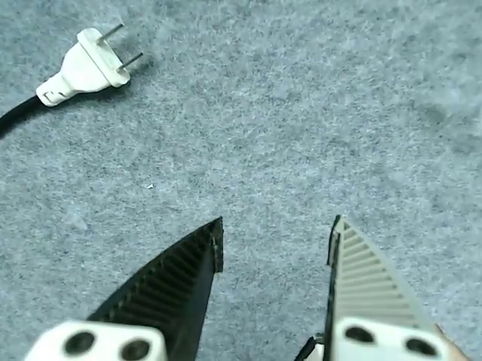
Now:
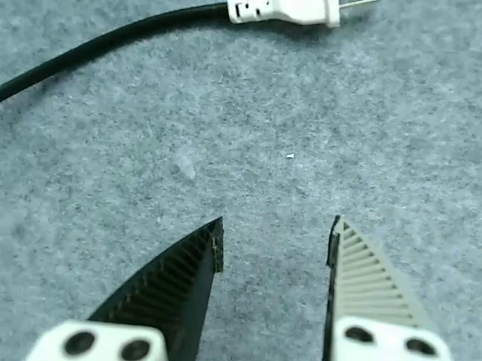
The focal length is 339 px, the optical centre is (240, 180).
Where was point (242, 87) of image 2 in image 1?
[88, 148]
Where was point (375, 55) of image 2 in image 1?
[173, 88]
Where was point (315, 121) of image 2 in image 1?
[156, 153]
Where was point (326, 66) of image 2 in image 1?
[141, 110]
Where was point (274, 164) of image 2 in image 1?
[142, 196]
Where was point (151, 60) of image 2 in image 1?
[12, 153]
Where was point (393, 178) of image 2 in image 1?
[238, 175]
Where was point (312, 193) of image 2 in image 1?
[184, 207]
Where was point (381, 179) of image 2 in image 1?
[228, 179]
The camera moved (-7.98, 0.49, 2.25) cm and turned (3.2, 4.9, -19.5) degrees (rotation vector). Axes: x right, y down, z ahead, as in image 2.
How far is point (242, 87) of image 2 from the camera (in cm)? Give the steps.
In image 1: (88, 148)
Lens distortion: small
With the camera's turn undone = (88, 148) rotated by (-3.2, -4.9, 19.5) degrees = (71, 110)
Shift in x = 71 - 242 = -171 px
Pixels from centre = 71 - 240 = -169 px
Depth = (focal length * move right - pixels from centre * move ahead) / shift = (339 * (-7.98) - (-169) * 2.25) / (-171) = (-2705.22 - (-380.25)) / (-171) = -2324.97 / (-171) = 13.6 cm
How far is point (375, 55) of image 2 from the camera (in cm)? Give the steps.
In image 1: (173, 88)
Lens distortion: small
With the camera's turn undone = (173, 88) rotated by (-3.2, -4.9, 19.5) degrees = (176, 84)
Shift in x = 176 - 375 = -199 px
Pixels from centre = 176 - 240 = -64 px
Depth = (focal length * move right - pixels from centre * move ahead) / shift = (339 * (-7.98) - (-64) * 2.25) / (-199) = (-2705.22 - (-144)) / (-199) = -2561.22 / (-199) = 12.9 cm
